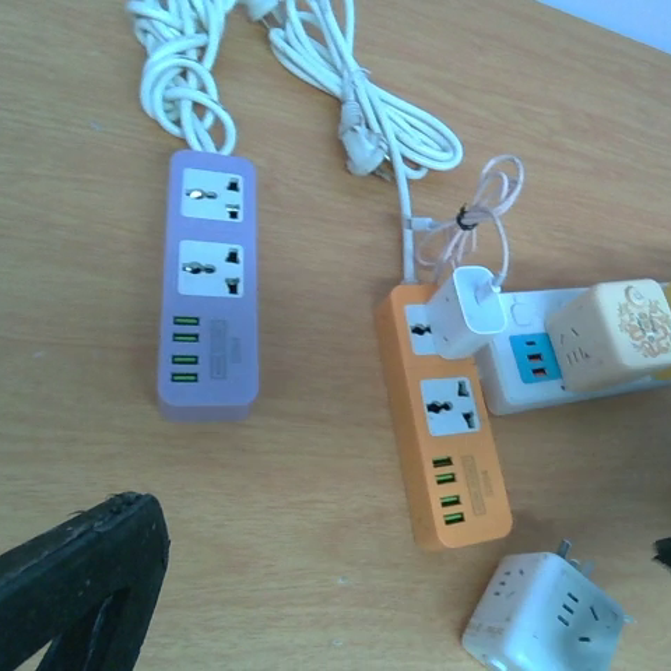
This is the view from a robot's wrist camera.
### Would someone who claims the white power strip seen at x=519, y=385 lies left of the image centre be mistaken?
yes

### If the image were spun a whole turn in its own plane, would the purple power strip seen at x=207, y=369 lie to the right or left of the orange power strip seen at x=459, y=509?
left

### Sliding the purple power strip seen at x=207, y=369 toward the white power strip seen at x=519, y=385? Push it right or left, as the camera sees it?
right

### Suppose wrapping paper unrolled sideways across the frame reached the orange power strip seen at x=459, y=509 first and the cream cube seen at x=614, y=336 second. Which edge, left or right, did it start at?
left

